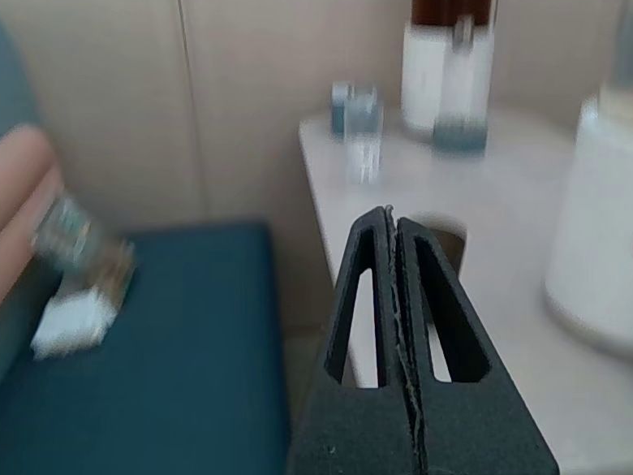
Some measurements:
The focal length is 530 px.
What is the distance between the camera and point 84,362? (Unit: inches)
Point 84,362 is at a depth of 40.7 inches.
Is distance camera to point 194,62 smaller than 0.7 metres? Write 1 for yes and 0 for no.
0
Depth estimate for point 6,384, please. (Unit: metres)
Looking through the camera, point 6,384 is about 0.984 metres away.
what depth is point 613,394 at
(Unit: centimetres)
Seen from the camera, point 613,394 lies at a depth of 51.9 centimetres.
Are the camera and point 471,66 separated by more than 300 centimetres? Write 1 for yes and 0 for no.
0
